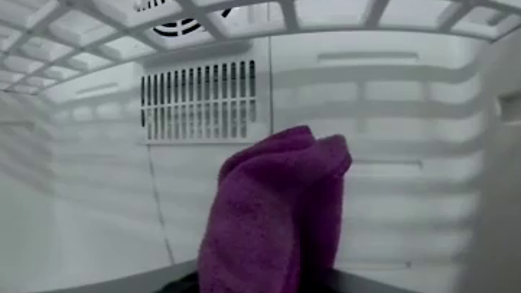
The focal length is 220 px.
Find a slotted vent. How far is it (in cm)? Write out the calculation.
Position in the image: (202, 101)
Opposite edges: (199, 65), (199, 142)
Size in the image = 142 - 65 = 77 px
Actual size ≈ 4.9 cm
Depth = focal length × actual size / size in the image = 220 × 4.9 / 77 = 14.0 cm
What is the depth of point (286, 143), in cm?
10.5
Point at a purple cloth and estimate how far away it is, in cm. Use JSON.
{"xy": [276, 212], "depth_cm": 8.8}
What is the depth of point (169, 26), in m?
0.118
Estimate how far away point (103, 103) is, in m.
0.160
